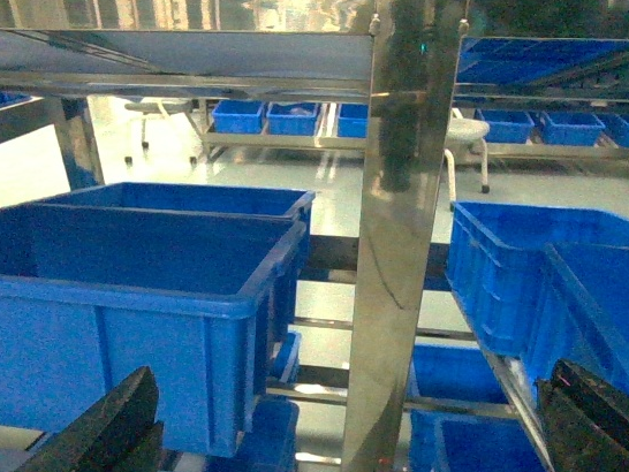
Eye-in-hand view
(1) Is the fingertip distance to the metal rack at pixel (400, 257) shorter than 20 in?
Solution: Yes.
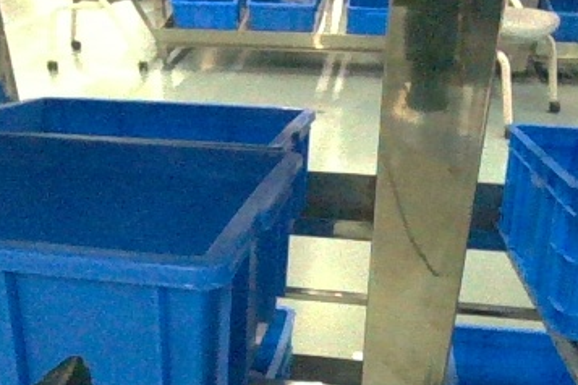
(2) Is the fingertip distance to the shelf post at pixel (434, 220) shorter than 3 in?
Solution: No.
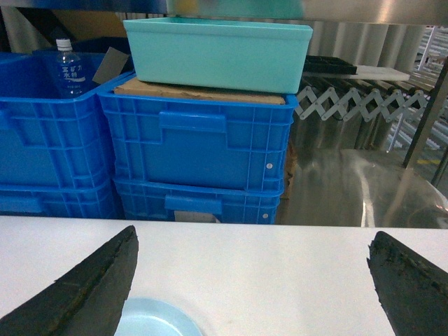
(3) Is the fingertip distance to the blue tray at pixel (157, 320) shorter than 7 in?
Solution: No.
